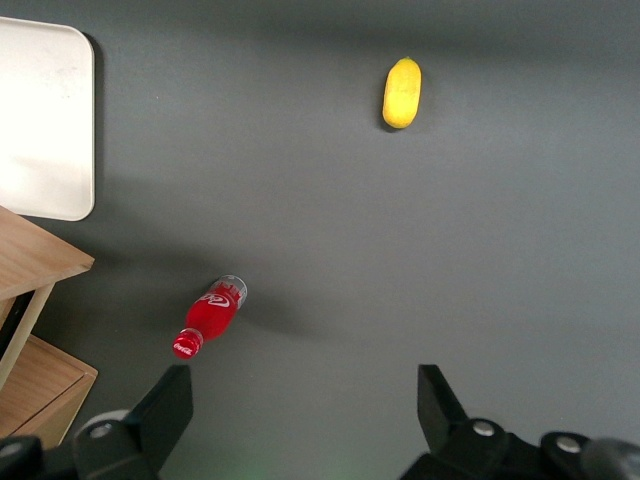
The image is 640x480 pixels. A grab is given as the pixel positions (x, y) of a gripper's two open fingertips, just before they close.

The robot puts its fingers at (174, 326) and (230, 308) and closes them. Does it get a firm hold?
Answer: No

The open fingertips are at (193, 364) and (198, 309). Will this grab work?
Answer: Yes

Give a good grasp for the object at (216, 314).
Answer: [[179, 318], [214, 342]]

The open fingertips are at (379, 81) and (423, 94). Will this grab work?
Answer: Yes

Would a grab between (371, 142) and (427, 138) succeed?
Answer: No

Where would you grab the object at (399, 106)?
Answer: [[376, 90], [423, 98]]

